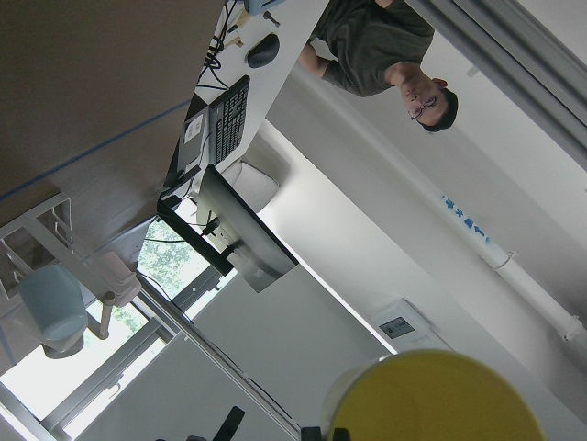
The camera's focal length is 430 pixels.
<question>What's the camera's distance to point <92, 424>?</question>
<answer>2.11 meters</answer>
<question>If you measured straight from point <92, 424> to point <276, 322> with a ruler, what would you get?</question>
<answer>1.13 meters</answer>
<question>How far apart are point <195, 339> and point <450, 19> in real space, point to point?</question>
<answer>1.15 meters</answer>
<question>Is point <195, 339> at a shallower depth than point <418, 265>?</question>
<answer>yes</answer>
